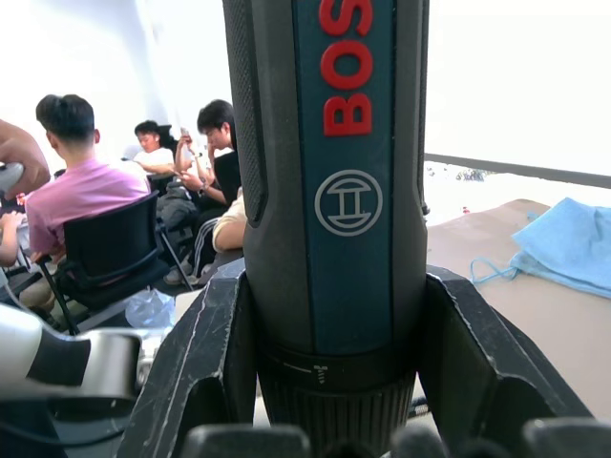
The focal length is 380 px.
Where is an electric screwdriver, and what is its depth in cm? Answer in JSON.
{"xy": [327, 72], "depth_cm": 5.8}
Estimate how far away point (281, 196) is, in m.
0.064
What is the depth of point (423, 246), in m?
0.072
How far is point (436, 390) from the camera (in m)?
0.075
